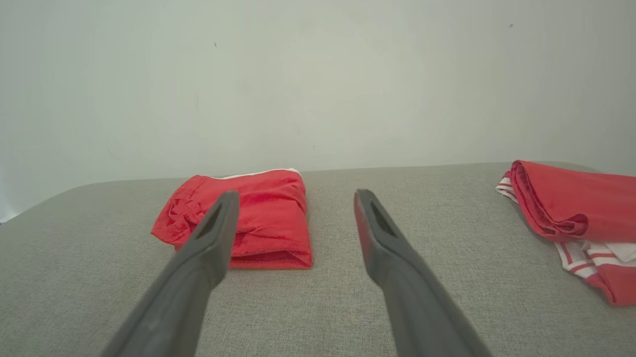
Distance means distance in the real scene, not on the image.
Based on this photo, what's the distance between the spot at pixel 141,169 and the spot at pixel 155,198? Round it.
39 centimetres or so.
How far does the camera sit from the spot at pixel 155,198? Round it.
About 49 centimetres.
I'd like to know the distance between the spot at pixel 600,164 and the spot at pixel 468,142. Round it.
Roughly 27 centimetres in a straight line.
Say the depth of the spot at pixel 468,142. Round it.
The spot at pixel 468,142 sits about 62 centimetres away.
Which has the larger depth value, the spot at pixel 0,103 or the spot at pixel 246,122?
The farther one is the spot at pixel 0,103.
